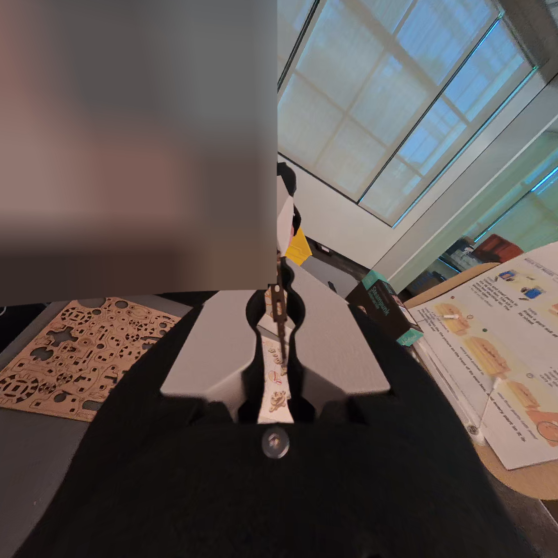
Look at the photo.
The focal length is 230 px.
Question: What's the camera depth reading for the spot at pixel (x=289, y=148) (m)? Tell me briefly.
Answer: Approximately 2.71 m.

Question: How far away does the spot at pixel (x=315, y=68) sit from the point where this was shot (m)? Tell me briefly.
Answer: Roughly 2.32 m from the viewpoint.

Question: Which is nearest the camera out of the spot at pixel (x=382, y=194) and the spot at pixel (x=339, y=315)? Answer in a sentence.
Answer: The spot at pixel (x=339, y=315) is closer.

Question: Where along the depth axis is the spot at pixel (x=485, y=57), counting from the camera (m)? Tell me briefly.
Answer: Roughly 2.40 m.

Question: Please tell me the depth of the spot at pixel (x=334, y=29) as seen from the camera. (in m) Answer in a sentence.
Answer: That's 2.17 m.

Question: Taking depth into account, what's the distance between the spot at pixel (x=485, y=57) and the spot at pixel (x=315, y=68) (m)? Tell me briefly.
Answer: 1.78 m or so.

